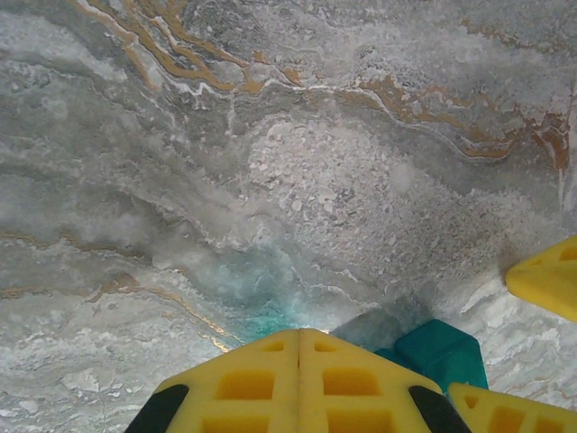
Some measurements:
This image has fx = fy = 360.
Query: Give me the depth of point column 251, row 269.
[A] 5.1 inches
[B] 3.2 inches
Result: [A] 5.1 inches
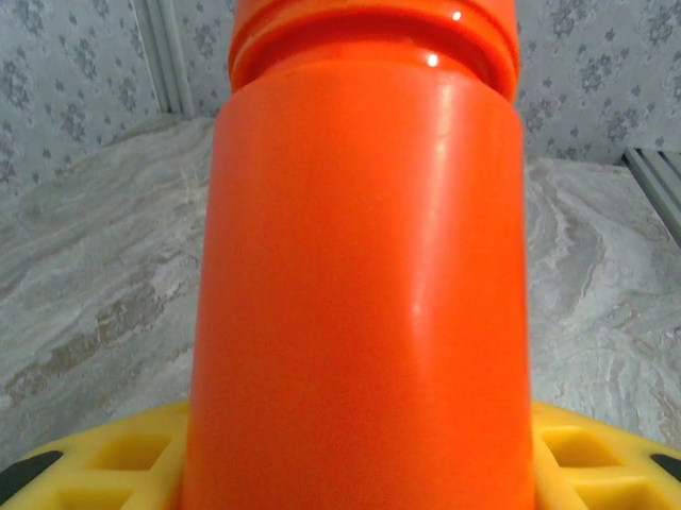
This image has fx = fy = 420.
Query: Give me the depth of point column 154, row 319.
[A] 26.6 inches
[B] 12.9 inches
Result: [B] 12.9 inches
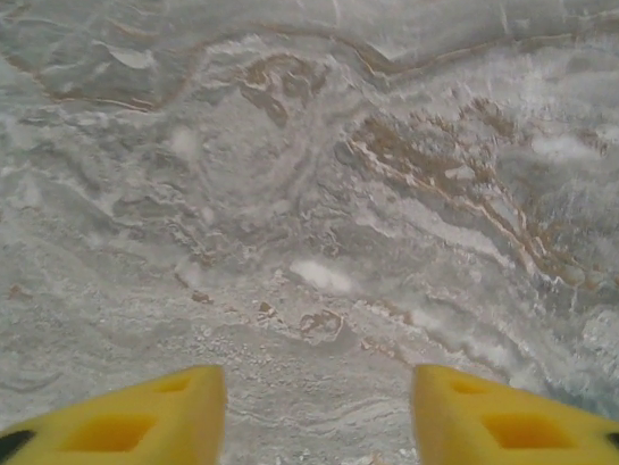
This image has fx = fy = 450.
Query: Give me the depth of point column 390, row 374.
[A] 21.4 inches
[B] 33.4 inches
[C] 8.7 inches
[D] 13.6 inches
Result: [C] 8.7 inches
